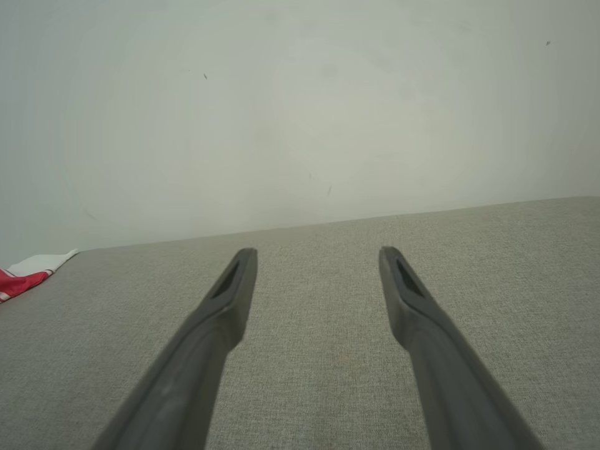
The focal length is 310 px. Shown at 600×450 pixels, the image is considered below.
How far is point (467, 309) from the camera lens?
0.24 meters

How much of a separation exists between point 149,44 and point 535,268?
0.65 meters

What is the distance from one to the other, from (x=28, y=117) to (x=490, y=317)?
0.86 metres

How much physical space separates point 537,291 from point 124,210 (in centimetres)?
75.0

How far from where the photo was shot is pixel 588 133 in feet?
1.48

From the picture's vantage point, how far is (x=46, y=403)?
0.26 m

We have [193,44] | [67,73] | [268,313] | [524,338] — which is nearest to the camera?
[524,338]

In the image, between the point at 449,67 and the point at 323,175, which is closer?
the point at 449,67

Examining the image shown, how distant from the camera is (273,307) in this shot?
299mm

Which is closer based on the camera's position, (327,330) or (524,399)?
(524,399)

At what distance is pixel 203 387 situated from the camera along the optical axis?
69 millimetres

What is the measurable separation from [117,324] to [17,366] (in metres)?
0.10

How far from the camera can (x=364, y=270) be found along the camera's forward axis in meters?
0.32

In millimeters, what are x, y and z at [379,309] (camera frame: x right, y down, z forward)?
(69, 73, 264)

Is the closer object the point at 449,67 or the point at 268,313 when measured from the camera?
the point at 268,313

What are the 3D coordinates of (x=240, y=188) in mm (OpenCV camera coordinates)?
(-114, -73, 627)

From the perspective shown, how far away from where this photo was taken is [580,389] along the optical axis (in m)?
0.17

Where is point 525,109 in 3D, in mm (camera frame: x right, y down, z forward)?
(363, -186, 459)

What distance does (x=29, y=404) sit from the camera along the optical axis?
26.6cm

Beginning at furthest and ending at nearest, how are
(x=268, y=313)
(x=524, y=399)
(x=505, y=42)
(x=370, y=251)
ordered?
(x=505, y=42), (x=370, y=251), (x=268, y=313), (x=524, y=399)

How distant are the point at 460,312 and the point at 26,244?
39.20 inches

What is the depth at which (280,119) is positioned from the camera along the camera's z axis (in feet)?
1.81

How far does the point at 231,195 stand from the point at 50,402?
434 mm
